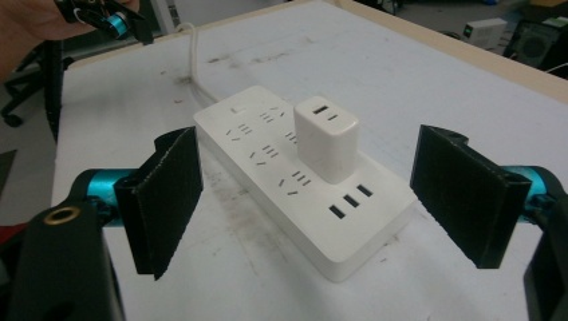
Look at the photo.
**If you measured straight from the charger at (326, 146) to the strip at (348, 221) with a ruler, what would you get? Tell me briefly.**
Just about 5 cm.

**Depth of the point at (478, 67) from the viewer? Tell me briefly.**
Roughly 38 cm from the viewpoint.

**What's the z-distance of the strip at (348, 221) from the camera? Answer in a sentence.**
The camera is 19 cm from the strip at (348, 221).

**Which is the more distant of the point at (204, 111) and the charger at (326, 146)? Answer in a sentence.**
It would be the point at (204, 111).

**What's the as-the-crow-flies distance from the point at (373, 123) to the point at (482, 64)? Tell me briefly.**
About 21 cm apart.

